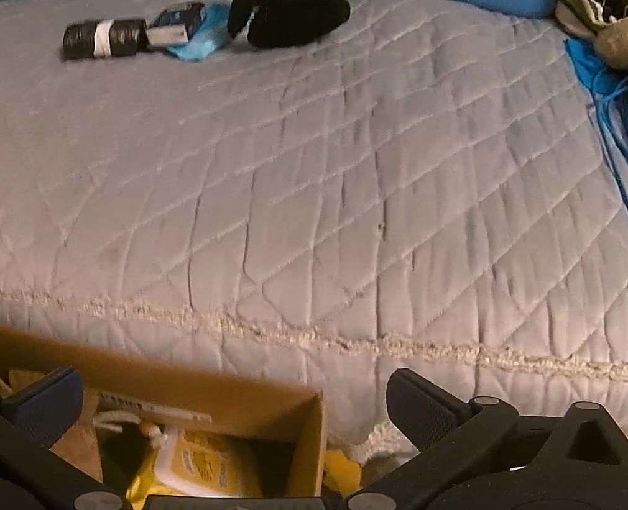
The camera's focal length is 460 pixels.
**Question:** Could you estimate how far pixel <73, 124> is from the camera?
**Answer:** Roughly 38.7 centimeters.

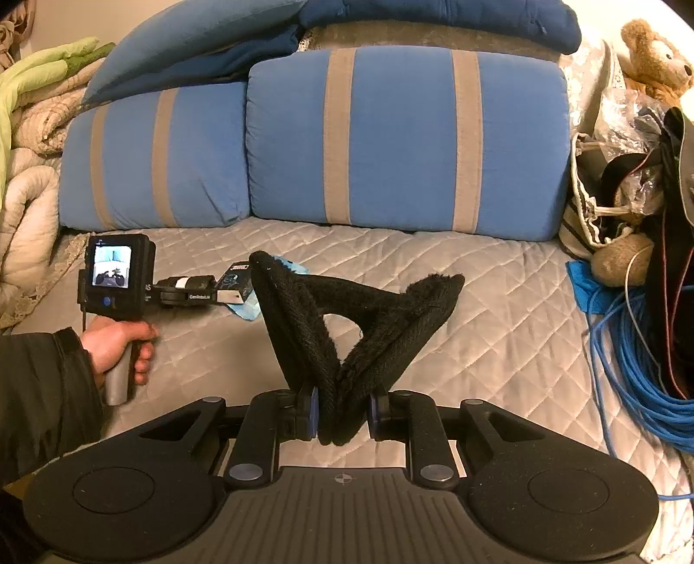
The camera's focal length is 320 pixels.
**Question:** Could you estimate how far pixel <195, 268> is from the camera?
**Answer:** Roughly 51.5 centimeters.

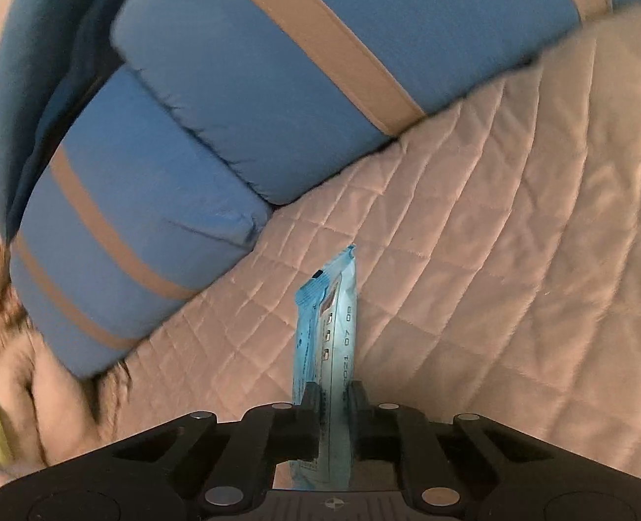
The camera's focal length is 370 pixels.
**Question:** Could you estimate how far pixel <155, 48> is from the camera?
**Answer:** Roughly 30.7 centimeters.

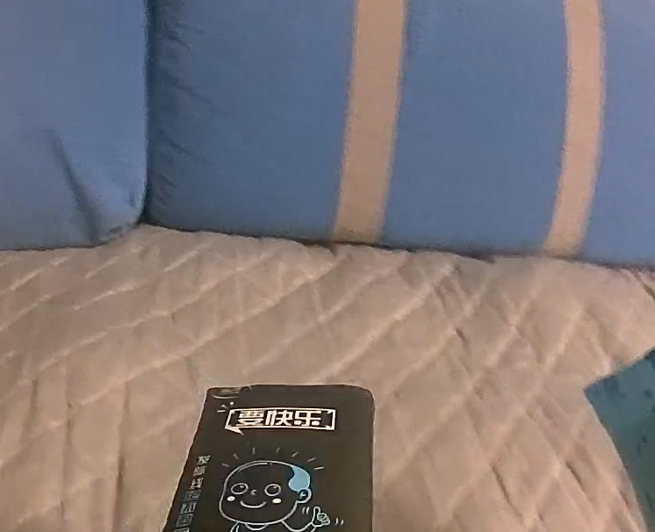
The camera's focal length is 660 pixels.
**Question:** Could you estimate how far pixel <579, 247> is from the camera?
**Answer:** Roughly 64.9 centimeters.

